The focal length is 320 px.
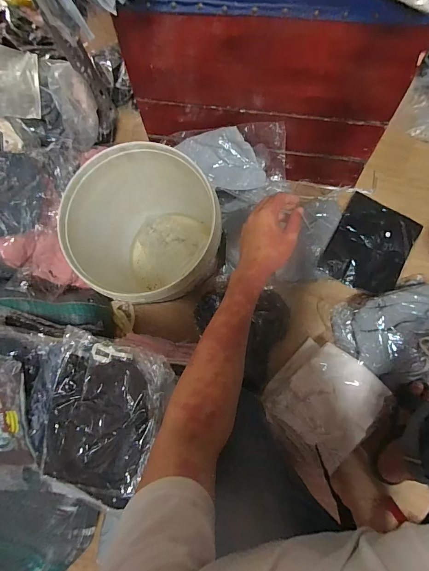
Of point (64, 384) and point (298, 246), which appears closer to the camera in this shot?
point (64, 384)

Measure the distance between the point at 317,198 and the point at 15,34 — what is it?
3.307ft

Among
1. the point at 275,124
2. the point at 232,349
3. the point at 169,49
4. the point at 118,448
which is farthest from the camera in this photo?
the point at 275,124

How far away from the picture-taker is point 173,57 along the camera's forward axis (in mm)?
678

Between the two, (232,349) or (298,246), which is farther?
(298,246)

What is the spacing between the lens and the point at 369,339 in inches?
31.01

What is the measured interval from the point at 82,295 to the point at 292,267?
0.552 metres

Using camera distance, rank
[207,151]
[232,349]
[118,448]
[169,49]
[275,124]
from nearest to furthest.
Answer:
[232,349]
[118,448]
[169,49]
[275,124]
[207,151]

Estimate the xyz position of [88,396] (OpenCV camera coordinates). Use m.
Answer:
(-0.224, 0.198, 0.575)

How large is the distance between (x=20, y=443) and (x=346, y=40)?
93.5 centimetres

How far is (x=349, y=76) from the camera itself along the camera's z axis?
65.4 cm

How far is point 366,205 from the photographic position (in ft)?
3.019

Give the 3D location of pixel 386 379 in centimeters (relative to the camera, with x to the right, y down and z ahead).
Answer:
(43.2, 23.5, 81.2)

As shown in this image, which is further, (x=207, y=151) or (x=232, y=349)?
(x=207, y=151)

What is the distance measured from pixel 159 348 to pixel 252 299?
38.5 cm

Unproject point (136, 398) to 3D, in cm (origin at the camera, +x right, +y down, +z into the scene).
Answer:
(-13.5, 19.6, 56.3)

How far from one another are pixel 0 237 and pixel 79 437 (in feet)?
1.747

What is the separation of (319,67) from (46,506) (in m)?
1.113

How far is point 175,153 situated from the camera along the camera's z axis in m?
0.630

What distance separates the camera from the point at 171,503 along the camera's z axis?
0.955ft

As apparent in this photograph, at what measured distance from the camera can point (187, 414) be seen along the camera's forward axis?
398mm

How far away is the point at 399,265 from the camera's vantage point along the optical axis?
2.868 ft

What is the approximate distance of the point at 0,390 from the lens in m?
0.557
